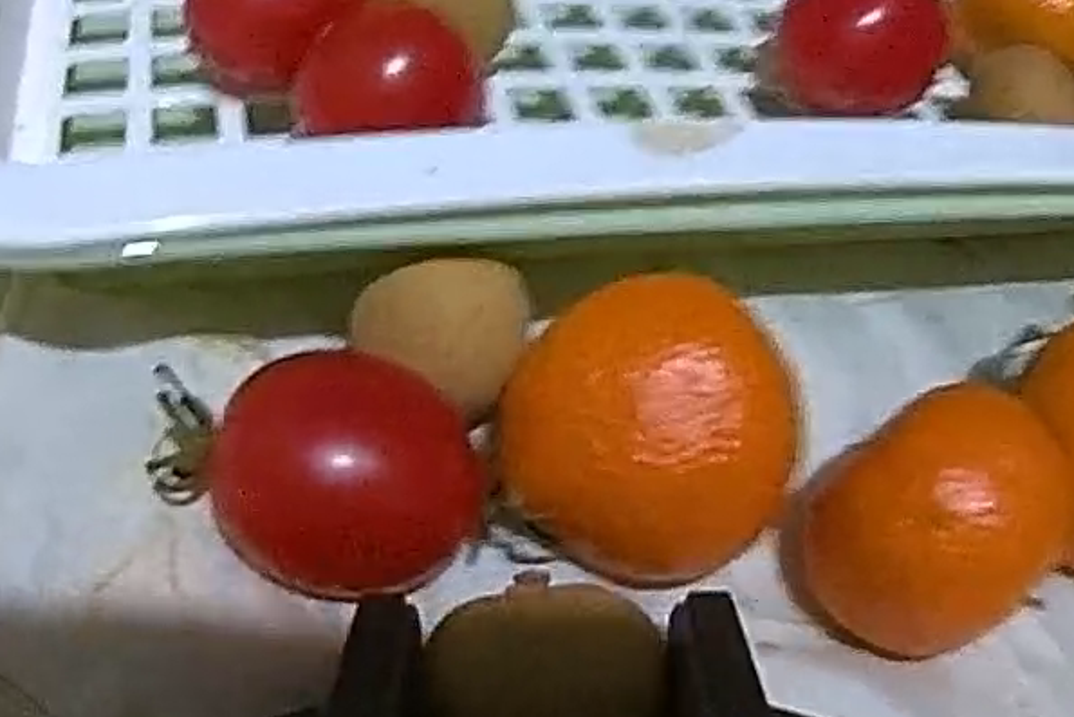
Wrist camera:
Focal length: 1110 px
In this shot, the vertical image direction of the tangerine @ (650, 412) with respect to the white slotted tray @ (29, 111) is down.
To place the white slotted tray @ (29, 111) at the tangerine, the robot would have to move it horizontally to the right in the image.
